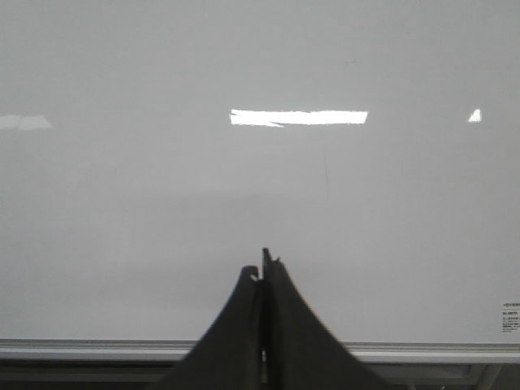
Is the separation between the small label at [511, 315] and the tool tip below 20 inches? (yes/no) -> Yes.
Is the bare whiteboard at [163, 228] sitting left or right of the fingertips? -> Left.
how far do the fingers have to go forward to get to the bare whiteboard at [163, 228]
Use inches. -> About 9.0 inches.
